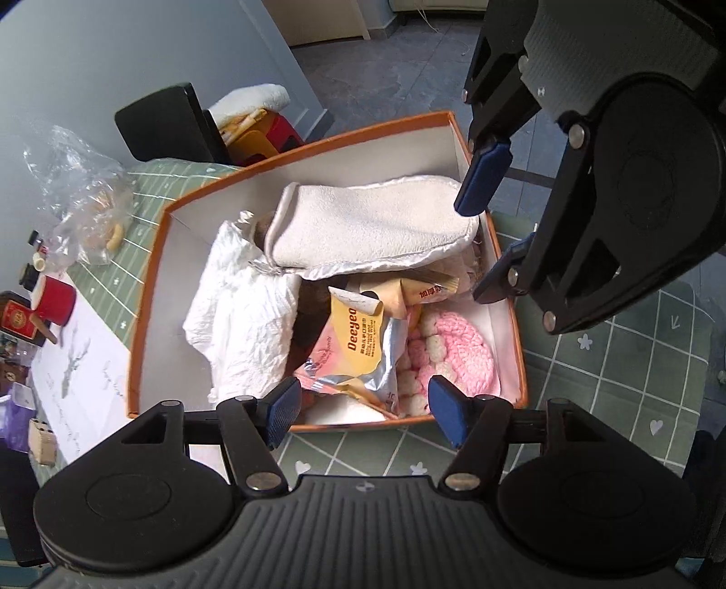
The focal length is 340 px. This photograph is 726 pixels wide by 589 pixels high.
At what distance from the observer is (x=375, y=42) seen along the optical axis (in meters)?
1.817

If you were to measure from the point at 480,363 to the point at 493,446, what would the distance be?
0.176m

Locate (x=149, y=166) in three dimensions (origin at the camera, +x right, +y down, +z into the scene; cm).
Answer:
(-48.0, -30.6, 60.3)

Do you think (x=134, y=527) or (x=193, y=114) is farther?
(x=193, y=114)

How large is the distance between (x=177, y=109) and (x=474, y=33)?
2032mm

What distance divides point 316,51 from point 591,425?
108.14 inches

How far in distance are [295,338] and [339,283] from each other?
0.069 meters

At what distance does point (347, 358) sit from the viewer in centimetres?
22.6

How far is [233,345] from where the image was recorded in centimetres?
23.1

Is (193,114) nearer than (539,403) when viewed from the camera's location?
No

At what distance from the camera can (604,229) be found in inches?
2.57

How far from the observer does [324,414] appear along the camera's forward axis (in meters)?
0.273

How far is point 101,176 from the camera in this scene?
1.503 ft

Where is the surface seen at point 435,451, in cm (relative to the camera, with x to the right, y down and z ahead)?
(5.7, 11.8, 24.6)

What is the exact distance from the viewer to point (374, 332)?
211 millimetres

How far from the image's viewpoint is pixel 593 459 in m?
0.057

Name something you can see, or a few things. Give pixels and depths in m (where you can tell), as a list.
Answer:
- crumpled white cloth (245, 317): 0.233 m
- black chair (164, 122): 0.516 m
- red cup (54, 303)
- orange-rimmed box (151, 281)
- clear plastic bag (86, 194)
- cream fleece mitt (372, 226): 0.228 m

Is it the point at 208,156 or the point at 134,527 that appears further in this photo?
the point at 208,156
